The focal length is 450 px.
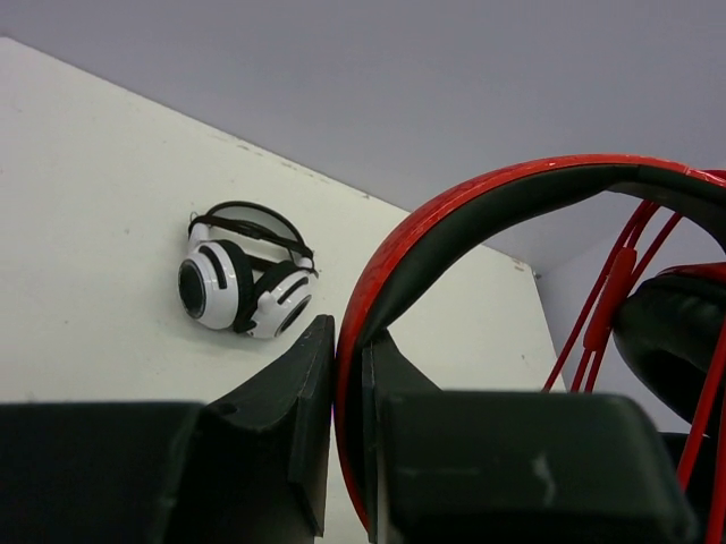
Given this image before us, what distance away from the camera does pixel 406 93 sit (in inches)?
25.96

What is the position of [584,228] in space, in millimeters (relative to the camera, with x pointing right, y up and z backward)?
(455, 103, -916)

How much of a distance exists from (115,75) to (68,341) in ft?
1.312

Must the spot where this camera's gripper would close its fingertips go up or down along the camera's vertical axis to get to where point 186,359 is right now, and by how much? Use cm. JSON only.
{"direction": "down", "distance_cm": 7.4}

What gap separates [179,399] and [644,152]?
0.818 metres

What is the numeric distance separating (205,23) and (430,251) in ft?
1.968

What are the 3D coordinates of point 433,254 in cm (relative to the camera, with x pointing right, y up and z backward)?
(1.8, 0.6, -11.6)

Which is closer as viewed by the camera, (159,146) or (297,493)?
(297,493)

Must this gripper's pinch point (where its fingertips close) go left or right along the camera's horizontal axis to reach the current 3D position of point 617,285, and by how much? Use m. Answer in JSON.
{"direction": "right", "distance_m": 0.096}

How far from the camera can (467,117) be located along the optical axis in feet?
2.282

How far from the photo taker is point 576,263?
38.39 inches

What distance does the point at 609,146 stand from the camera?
2.452 feet

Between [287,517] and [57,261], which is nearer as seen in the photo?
[287,517]

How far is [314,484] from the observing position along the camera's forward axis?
0.091 metres

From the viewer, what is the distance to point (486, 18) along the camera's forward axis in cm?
57.4

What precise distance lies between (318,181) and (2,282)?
0.462 meters

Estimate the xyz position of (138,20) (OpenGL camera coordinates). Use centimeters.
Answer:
(-29.2, 33.0, -56.3)

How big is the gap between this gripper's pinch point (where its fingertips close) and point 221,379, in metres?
0.393

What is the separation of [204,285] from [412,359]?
13.25 inches

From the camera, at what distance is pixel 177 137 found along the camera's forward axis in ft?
2.095

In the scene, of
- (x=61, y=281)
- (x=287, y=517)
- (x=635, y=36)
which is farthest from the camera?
(x=635, y=36)

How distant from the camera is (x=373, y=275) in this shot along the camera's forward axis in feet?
0.379

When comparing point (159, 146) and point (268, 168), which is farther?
point (268, 168)

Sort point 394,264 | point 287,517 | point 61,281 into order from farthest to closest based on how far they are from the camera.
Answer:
1. point 61,281
2. point 394,264
3. point 287,517

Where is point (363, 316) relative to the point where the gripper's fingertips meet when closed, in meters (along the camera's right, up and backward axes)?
(0.005, 0.006, 0.036)

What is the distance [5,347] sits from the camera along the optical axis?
1.316 ft

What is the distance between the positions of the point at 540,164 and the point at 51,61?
70.9cm
